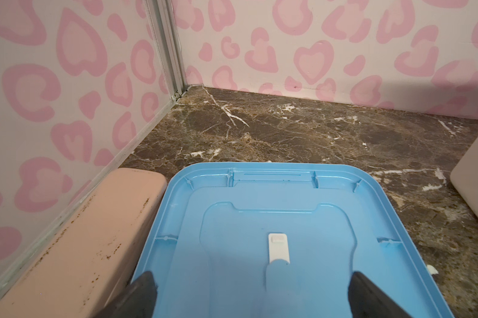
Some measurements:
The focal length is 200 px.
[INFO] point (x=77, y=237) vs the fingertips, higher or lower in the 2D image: higher
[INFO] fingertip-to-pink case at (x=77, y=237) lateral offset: left by 14.9cm
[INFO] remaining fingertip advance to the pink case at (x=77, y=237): 7.3cm
